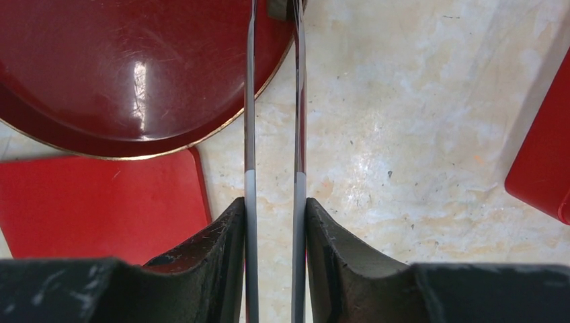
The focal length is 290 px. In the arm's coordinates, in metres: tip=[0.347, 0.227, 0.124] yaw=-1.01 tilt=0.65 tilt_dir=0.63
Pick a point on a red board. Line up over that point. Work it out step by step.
Red board: at (88, 206)
Spot straight below the gripper: (286, 160)
Gap right in the image: about -0.181 m
Gap up in the image: about -0.045 m
Image right, in the arm's axes = (cos(yaw), sin(yaw)) = (cos(-1.01), sin(-1.01)) = (0.532, -0.847)
Image up, in the arm's axes = (-sin(yaw), cos(yaw)) = (0.847, 0.532)
Move = gap right * image right + gap up * image up = -0.181 * (0.532, -0.847) + (-0.045) * (0.847, 0.532) = (-0.134, 0.129) m
Goal = tip + move = (0.347, 0.227) + (-0.134, 0.129) = (0.213, 0.356) m
Distance to move = sqrt((-0.134)^2 + 0.129^2) = 0.186 m
Lined up already (within 0.02 m)? 0.186 >= 0.02, so no
